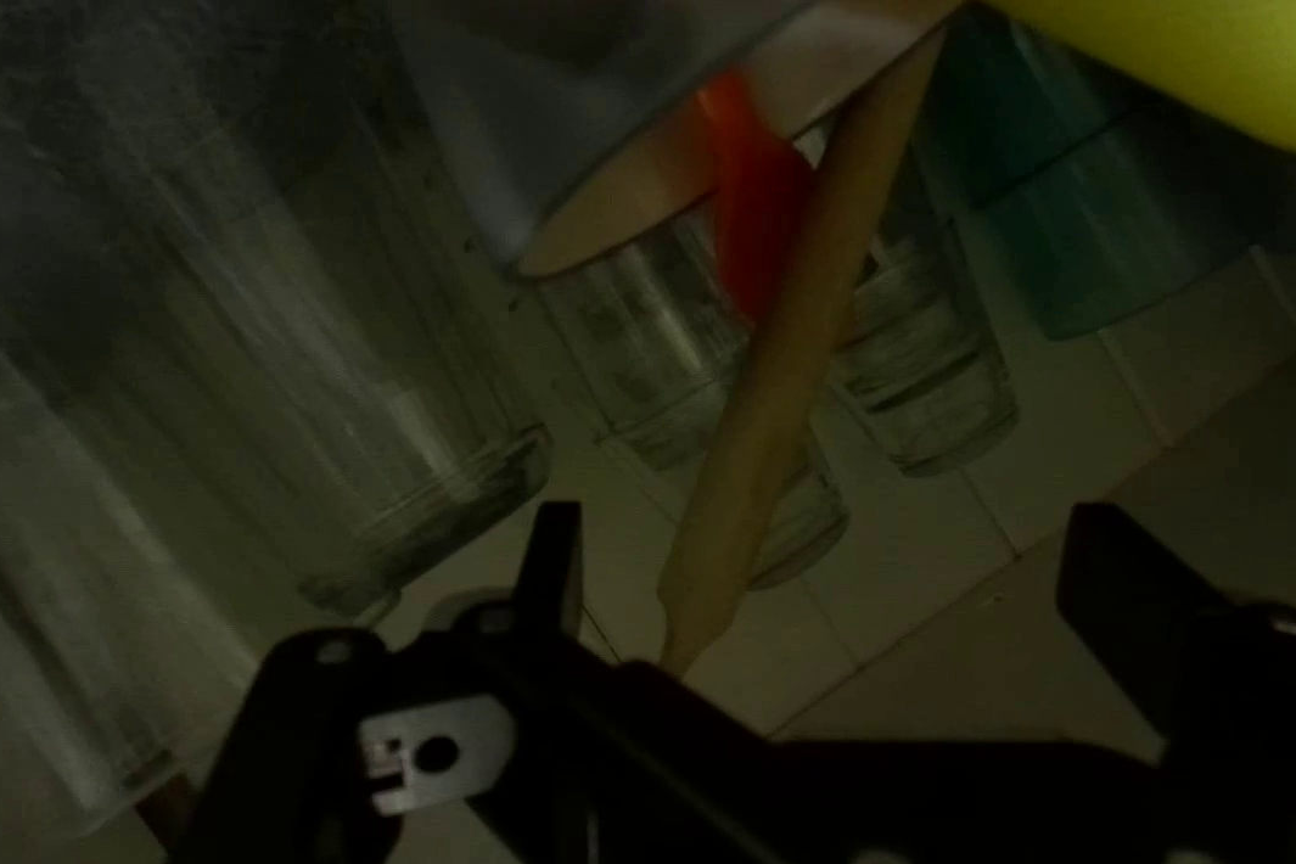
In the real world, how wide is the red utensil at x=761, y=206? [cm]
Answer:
Approx. 2 centimeters
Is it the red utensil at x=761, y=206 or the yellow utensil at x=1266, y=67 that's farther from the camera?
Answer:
The red utensil
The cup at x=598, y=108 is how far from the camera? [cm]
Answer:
Approx. 10 centimeters
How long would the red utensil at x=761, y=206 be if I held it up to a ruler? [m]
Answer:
Approx. 0.04 meters
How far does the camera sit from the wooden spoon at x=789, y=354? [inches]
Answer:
Approx. 7 inches
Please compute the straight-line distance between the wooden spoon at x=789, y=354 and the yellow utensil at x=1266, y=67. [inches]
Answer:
Approx. 4 inches
